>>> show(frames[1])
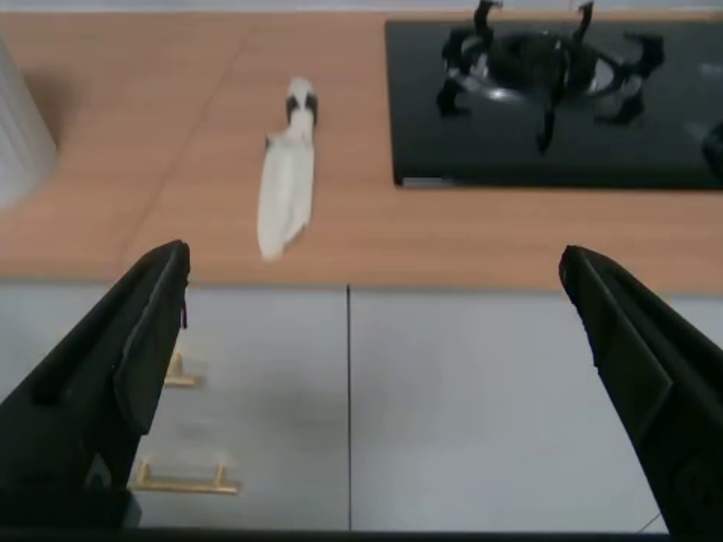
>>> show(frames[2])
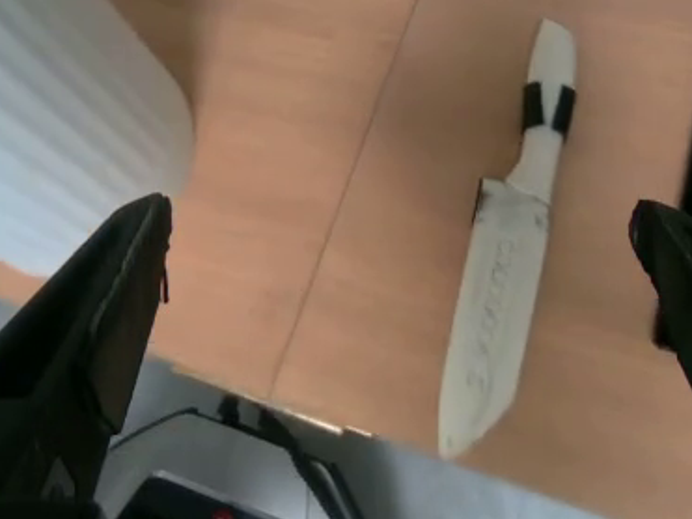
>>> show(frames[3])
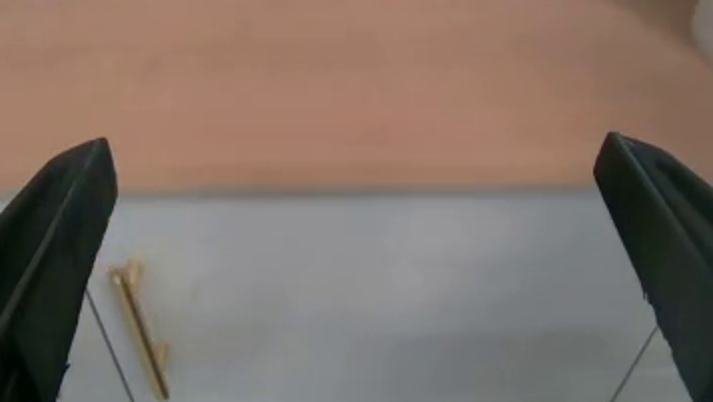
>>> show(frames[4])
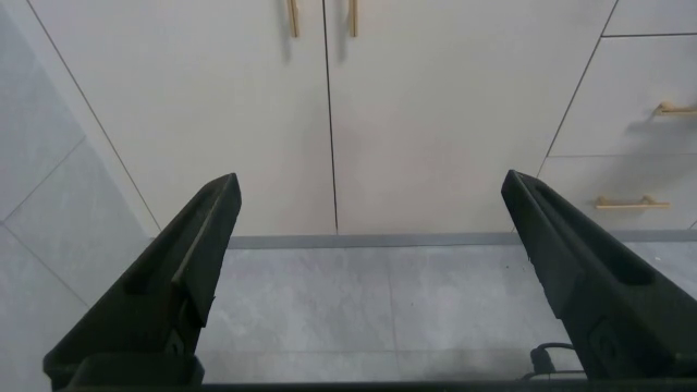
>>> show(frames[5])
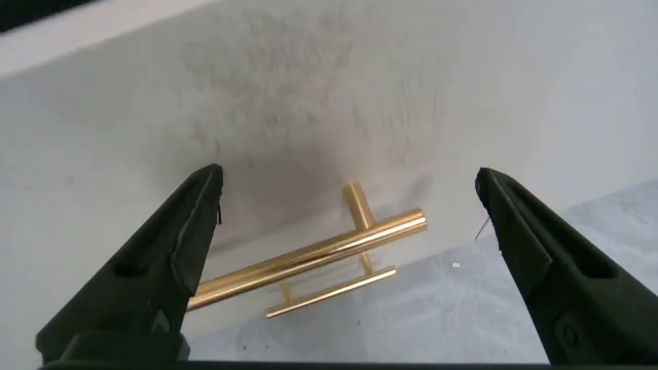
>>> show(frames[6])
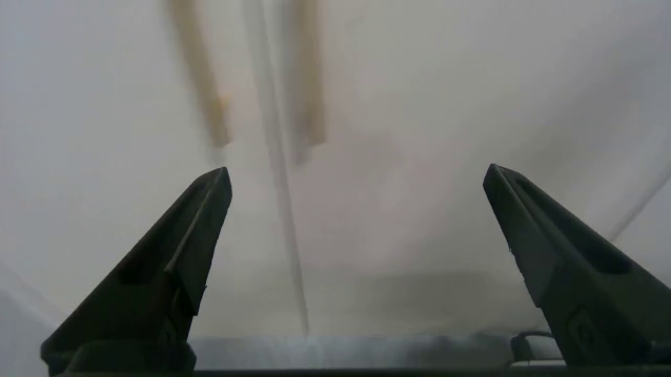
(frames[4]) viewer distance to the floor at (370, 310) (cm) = 78.2
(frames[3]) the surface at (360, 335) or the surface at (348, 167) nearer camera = surface at (348, 167)
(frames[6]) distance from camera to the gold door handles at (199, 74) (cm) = 23.6
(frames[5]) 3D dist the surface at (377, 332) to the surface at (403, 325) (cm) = 4.2
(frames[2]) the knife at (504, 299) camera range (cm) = 34.1
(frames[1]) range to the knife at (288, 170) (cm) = 37.6
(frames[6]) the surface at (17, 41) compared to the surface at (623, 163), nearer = surface at (17, 41)
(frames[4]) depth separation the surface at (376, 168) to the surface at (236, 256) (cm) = 21.1
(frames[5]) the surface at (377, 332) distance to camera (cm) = 52.0
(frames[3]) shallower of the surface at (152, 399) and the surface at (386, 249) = surface at (386, 249)
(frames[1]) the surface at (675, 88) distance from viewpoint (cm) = 51.7
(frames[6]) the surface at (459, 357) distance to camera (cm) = 67.5
